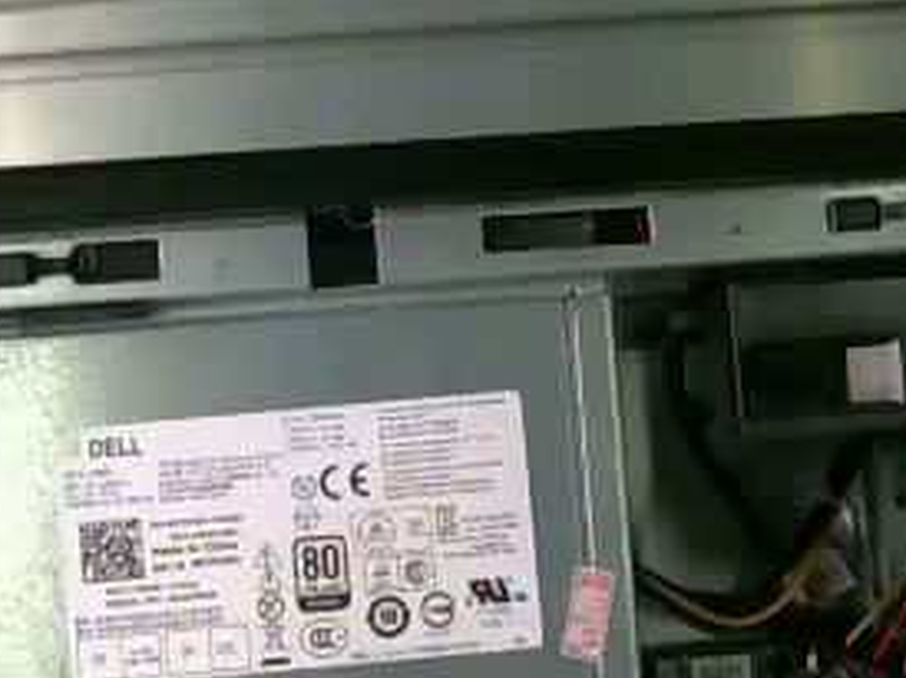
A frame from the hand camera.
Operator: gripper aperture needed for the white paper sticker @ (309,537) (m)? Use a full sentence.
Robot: The true width of the white paper sticker @ (309,537) is 0.043 meters.
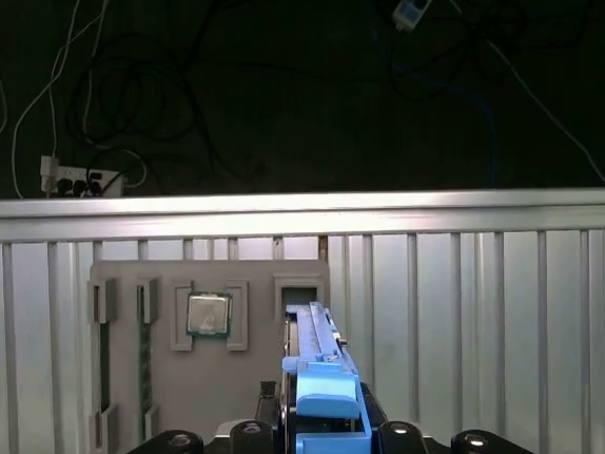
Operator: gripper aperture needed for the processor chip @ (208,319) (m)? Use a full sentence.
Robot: The true width of the processor chip @ (208,319) is 0.035 meters.
